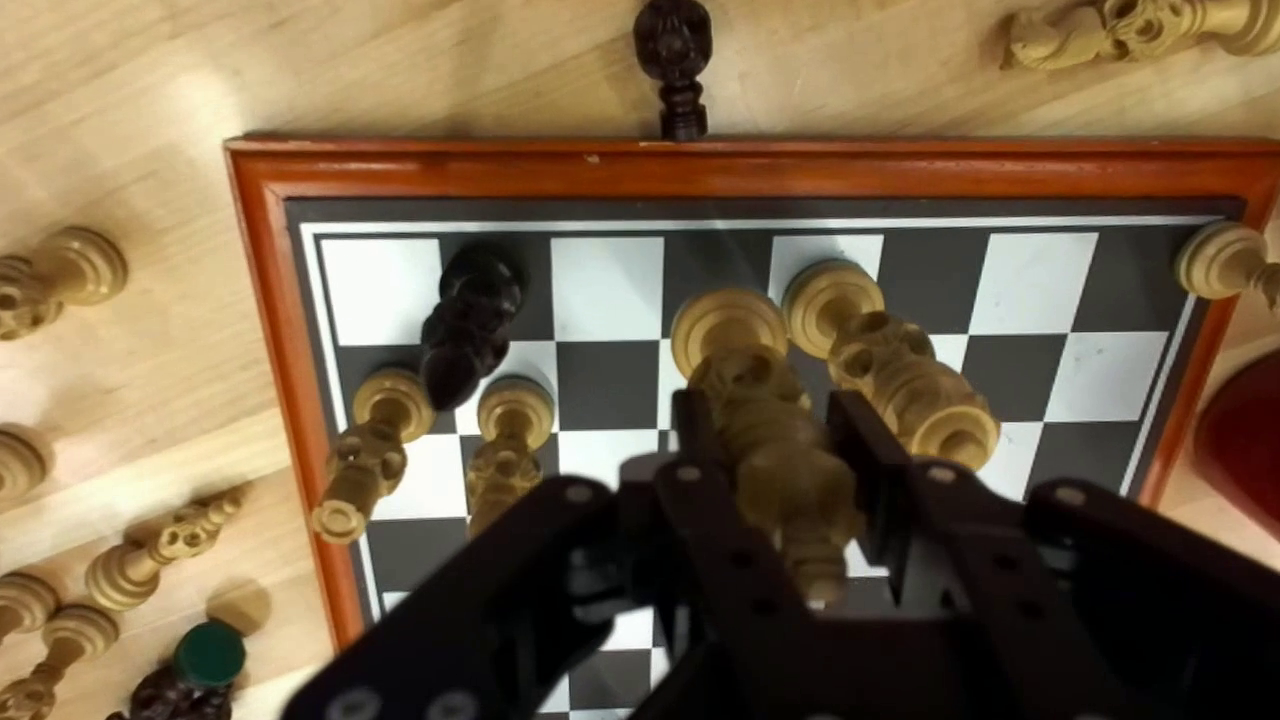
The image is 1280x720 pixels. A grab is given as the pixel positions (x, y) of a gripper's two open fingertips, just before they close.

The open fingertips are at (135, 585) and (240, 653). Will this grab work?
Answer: No

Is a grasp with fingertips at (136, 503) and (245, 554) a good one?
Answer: Yes

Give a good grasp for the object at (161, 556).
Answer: [[143, 497], [207, 561]]

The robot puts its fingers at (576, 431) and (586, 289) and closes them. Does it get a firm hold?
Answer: No

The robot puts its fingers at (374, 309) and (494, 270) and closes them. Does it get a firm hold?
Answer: No

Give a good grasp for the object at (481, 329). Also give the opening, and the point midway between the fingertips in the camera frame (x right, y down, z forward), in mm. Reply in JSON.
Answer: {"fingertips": [[448, 415], [476, 268]], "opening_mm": 48, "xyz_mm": [-52, -4, 213]}

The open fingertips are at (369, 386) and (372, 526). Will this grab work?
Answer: Yes

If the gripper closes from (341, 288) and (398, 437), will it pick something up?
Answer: No

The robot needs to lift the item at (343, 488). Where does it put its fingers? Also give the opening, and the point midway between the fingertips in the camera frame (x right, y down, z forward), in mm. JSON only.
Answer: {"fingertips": [[302, 428], [434, 486]], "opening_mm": 45, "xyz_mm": [-88, 32, 238]}

